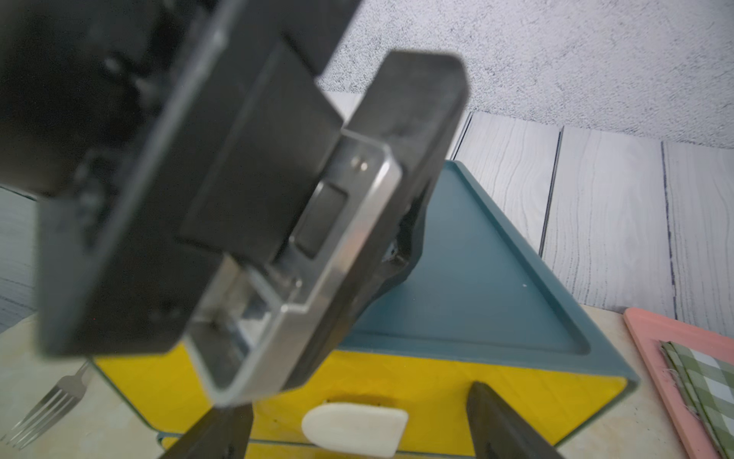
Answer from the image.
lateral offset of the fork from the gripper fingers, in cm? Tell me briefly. 30 centimeters to the left, more or less.
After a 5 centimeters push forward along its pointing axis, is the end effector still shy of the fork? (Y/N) Y
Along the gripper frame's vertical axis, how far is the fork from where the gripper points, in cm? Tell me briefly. That's 15 centimeters down, gripper frame.
